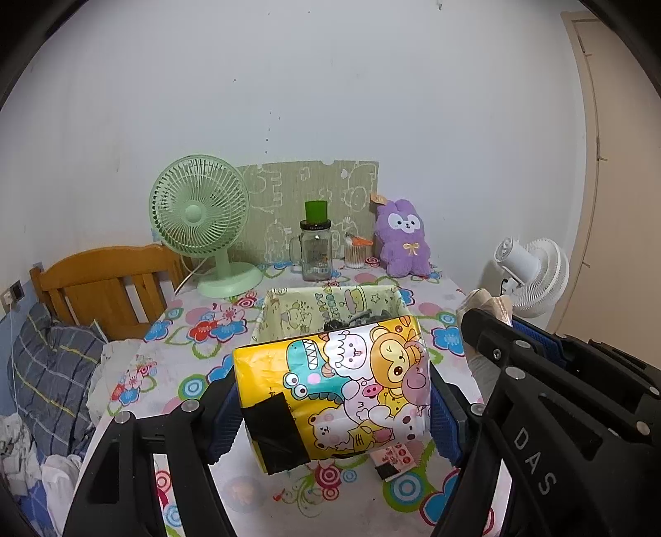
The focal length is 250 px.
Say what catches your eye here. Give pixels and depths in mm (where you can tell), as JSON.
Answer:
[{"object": "fabric basket", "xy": [331, 306], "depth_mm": 387}, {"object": "floral-clothed table", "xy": [339, 508]}, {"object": "yellow cartoon-printed tissue pack", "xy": [331, 384], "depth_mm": 87}]

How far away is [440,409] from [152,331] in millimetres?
547

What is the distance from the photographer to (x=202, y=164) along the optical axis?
0.386m

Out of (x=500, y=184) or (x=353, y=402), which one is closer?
(x=353, y=402)

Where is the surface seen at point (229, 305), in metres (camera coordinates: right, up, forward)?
(-0.226, -0.037, 0.522)

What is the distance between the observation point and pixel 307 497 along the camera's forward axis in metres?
0.195

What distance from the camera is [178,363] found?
36.0cm

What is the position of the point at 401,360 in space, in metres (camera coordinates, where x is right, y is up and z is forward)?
(0.026, -0.028, 0.093)

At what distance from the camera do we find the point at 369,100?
54.6cm

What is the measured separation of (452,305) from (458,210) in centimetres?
39.4

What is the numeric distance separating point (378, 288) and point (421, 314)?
0.158 metres

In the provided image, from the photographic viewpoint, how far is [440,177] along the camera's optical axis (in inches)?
26.58

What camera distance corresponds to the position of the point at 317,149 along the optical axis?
603mm

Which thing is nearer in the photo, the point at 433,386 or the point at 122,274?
the point at 433,386

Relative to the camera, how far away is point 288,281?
2.053ft

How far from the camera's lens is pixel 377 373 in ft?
0.297

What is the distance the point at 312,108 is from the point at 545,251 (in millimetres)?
846

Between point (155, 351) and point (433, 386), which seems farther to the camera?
point (155, 351)
